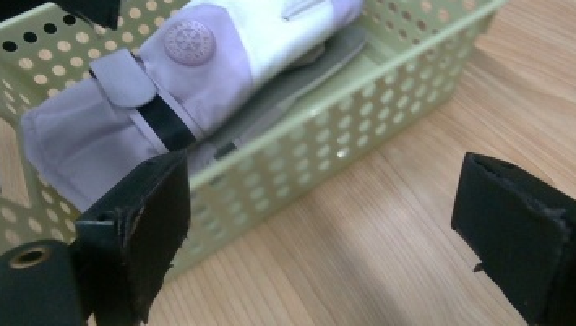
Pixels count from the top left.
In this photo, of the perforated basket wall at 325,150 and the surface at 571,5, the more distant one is the surface at 571,5.
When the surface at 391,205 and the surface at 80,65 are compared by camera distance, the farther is the surface at 80,65.
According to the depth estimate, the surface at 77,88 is 212 millimeters from the camera.
